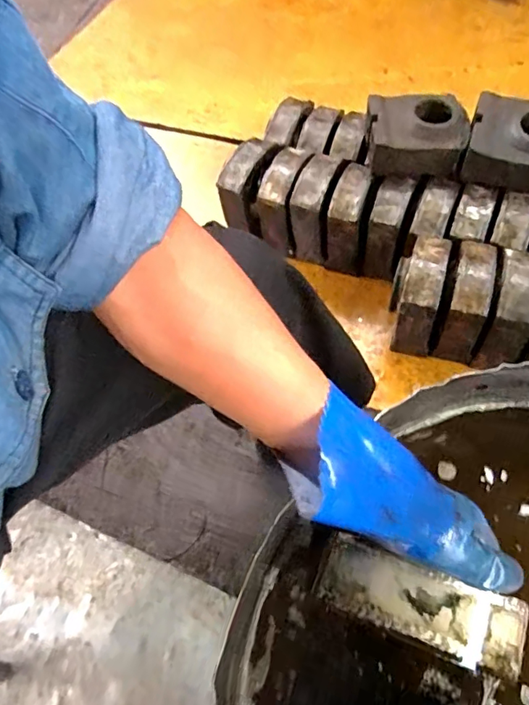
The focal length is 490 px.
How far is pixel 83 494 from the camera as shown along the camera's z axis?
876mm

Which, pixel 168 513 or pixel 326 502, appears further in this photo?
pixel 168 513

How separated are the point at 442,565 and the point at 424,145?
83.2 centimetres

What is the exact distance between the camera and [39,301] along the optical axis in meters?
0.30

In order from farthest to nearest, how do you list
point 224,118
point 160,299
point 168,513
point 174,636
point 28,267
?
1. point 224,118
2. point 168,513
3. point 174,636
4. point 160,299
5. point 28,267

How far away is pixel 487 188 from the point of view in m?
0.94

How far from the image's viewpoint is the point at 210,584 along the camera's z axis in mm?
754

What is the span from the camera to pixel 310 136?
3.704ft

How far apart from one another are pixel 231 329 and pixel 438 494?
18.5cm

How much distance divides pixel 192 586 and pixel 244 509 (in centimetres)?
13.9

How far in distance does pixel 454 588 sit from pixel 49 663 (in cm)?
65.8

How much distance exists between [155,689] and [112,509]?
285 millimetres

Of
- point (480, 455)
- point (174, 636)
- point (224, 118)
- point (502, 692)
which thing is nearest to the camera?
point (502, 692)

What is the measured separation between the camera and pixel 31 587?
79.9 cm

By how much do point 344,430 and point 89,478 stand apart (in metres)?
0.71

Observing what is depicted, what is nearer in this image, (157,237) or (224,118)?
(157,237)

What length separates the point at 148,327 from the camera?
325 millimetres

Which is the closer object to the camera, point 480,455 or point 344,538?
point 344,538

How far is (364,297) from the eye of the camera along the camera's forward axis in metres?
1.08

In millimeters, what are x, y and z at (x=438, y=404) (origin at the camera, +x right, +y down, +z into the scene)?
(196, 62, 531)

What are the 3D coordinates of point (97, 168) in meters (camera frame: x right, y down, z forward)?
(-0.091, -0.101, 0.286)

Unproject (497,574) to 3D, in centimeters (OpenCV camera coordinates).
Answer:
(16.7, 16.0, 33.2)

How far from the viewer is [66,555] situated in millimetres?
812
